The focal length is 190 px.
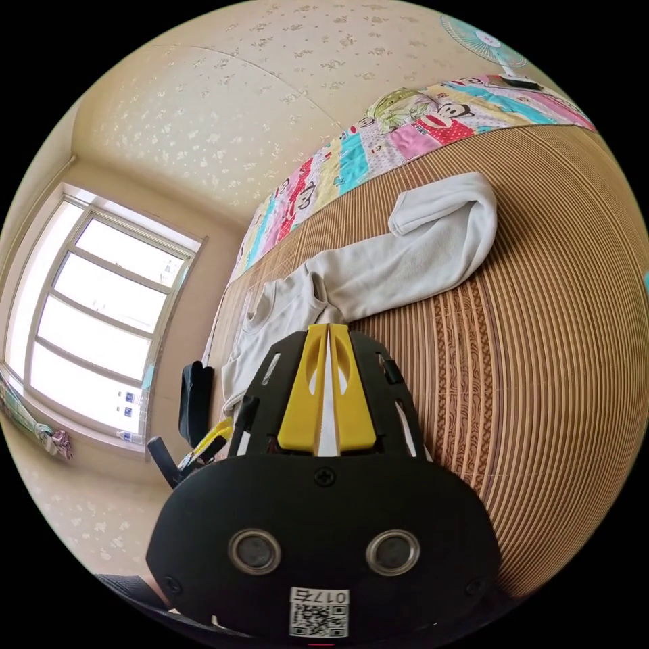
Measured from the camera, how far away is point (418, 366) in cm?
23.2

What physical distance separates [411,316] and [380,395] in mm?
222

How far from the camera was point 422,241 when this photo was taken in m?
0.244

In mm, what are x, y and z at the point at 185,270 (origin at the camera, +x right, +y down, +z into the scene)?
(-1392, -612, 1557)

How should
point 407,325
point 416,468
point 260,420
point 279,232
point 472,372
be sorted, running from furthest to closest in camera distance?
point 279,232, point 407,325, point 472,372, point 260,420, point 416,468

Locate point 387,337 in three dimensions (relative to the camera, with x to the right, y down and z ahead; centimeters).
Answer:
(9.9, 1.1, 27.7)

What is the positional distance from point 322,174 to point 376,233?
67.1cm

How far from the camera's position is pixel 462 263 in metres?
0.197

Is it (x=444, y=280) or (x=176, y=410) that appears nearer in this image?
(x=444, y=280)

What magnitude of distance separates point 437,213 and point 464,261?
9.2 cm

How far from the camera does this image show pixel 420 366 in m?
0.230

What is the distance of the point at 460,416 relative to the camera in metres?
0.172

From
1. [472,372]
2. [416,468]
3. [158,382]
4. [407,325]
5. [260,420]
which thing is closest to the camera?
[416,468]

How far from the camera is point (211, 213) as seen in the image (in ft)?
5.102

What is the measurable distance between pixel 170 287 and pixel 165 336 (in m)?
0.583

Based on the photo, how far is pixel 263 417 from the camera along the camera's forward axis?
0.066 m

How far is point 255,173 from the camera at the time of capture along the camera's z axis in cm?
115.3

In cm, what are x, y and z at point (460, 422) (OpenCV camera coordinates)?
(16.0, 10.6, 16.9)

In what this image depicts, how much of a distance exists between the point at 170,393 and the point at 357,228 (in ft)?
5.758

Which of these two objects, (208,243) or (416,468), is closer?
(416,468)

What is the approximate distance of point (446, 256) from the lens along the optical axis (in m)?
0.223

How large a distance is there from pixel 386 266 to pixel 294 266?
13.74 inches

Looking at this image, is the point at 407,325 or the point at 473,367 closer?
the point at 473,367
